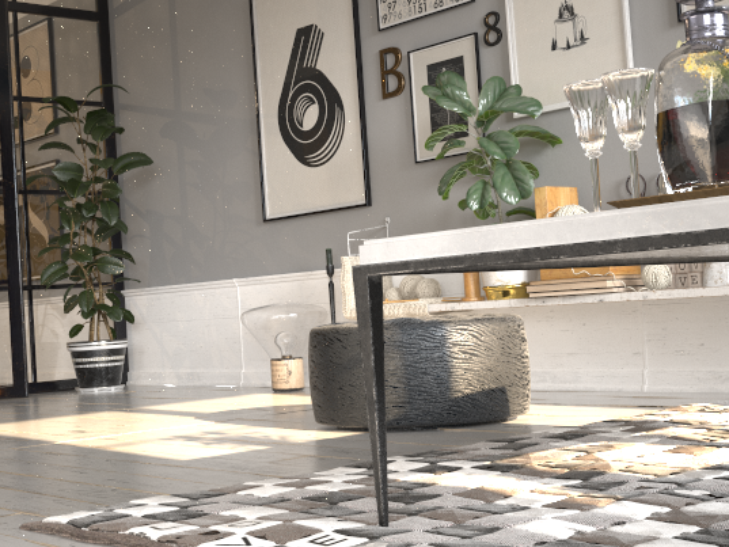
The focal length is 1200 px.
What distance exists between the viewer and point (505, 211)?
17.4 ft

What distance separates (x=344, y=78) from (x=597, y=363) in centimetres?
196

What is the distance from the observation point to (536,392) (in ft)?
16.5

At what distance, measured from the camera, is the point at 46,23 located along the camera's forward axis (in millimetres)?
7270

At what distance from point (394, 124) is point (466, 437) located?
2.56 meters

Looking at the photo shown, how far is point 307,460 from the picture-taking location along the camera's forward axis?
10.4 feet

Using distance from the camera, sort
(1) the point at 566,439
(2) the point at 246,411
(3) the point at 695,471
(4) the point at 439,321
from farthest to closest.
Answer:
(2) the point at 246,411 → (4) the point at 439,321 → (1) the point at 566,439 → (3) the point at 695,471

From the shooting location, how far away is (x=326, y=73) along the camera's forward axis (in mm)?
6078

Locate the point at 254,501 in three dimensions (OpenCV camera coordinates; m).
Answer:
(-0.22, 0.45, 2.38)

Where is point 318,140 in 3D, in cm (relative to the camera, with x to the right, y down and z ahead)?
(-24, -68, 614)

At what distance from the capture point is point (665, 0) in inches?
186

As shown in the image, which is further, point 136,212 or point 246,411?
point 136,212

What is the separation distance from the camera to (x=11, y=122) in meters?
6.57

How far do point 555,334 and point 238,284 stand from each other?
214cm

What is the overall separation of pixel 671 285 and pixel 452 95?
1121 mm

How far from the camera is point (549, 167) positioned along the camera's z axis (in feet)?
16.9

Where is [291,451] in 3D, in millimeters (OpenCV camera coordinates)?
(-209, 505, 3412)

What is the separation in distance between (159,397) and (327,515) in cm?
403

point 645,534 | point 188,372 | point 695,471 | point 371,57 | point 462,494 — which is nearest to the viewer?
point 645,534

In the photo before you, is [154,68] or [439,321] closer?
[439,321]

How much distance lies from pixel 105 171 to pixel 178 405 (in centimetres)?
253

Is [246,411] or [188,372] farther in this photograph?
[188,372]

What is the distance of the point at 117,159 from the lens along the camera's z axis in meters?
6.85
